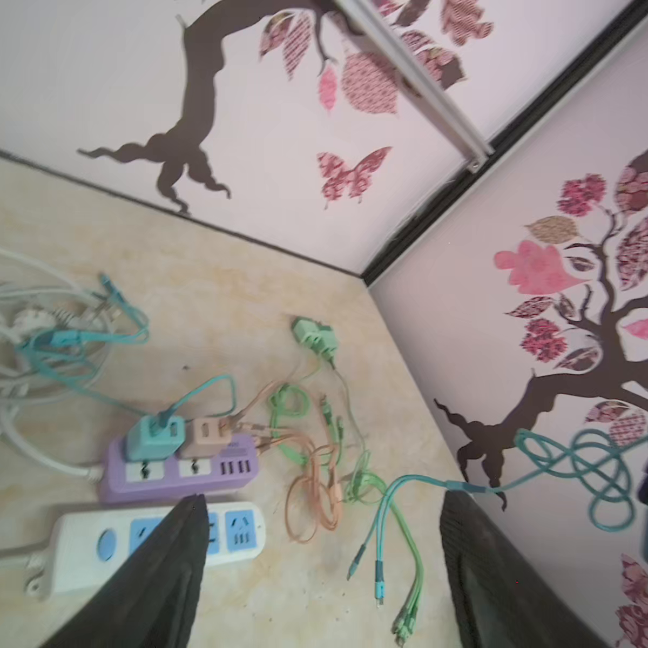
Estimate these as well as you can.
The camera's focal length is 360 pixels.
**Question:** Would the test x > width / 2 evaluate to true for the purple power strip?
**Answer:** no

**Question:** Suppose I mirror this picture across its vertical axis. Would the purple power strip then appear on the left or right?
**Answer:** right

